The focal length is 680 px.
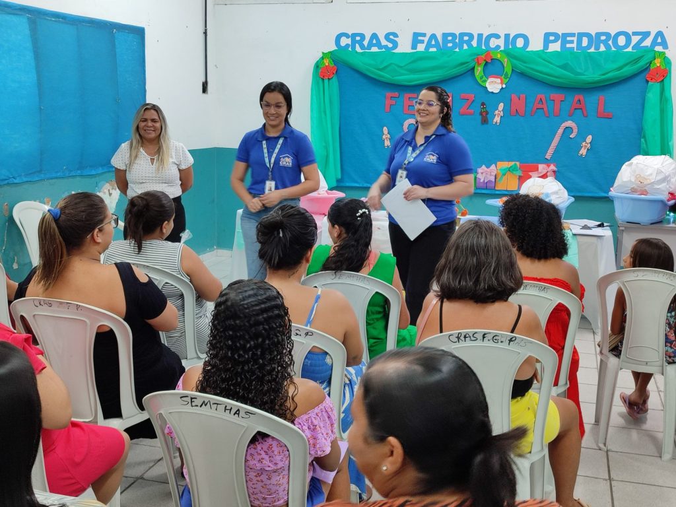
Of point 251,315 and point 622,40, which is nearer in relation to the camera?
point 251,315

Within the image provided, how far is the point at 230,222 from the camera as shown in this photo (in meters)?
6.92

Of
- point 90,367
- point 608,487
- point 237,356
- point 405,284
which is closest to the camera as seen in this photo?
point 237,356

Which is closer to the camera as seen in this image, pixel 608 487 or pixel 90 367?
pixel 90 367

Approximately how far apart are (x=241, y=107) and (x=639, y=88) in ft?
11.9

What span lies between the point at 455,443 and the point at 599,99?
17.8 ft

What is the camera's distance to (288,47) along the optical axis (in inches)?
255

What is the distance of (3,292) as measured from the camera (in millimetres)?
2738

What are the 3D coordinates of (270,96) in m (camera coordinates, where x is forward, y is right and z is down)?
(3.76, -0.37, -0.87)

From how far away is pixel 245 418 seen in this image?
4.69 feet

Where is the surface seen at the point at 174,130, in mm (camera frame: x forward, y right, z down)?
(6039, -1453, -1095)

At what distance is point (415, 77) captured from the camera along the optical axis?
608 cm

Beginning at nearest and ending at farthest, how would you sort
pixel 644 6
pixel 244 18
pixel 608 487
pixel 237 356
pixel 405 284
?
pixel 237 356 → pixel 608 487 → pixel 405 284 → pixel 644 6 → pixel 244 18

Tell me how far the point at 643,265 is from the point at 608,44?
332 centimetres

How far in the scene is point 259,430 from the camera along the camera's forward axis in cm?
147

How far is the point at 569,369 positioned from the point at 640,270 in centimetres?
53

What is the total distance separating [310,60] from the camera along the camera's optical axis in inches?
254

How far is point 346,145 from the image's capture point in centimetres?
647

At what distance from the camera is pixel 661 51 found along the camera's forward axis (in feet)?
18.2

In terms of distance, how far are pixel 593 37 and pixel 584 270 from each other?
2.19 m

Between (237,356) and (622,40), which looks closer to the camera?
(237,356)

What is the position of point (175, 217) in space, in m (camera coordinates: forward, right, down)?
(4.33, -1.04, -0.23)

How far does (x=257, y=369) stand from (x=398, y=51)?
5156 mm
